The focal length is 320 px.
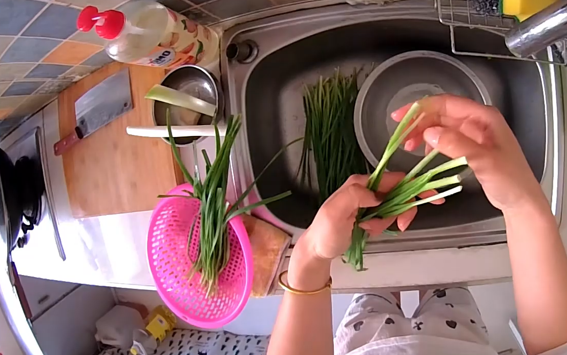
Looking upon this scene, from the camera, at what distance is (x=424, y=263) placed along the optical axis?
47.6cm

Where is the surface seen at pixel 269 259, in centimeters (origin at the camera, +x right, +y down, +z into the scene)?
(-2.7, 13.9, 53.0)

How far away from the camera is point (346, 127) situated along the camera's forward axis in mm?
611

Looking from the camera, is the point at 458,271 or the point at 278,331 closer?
the point at 278,331

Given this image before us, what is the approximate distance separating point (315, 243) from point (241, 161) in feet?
0.87

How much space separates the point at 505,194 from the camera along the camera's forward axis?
0.21m

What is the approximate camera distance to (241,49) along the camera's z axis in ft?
1.53

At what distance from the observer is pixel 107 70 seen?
22.29 inches

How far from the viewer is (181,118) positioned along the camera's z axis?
1.687ft

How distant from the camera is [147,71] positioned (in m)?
0.54

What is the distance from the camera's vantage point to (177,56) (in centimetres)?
43.3

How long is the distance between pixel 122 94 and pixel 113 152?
4.61 inches

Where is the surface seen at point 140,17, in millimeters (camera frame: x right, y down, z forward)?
(-209, -219, 364)

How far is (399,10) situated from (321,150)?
311mm

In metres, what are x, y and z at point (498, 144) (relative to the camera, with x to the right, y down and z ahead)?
(0.168, -0.031, 0.208)

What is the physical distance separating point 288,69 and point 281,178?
0.23 m

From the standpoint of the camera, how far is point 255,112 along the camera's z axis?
673mm

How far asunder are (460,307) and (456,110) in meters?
0.47

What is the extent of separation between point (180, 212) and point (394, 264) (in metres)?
0.39
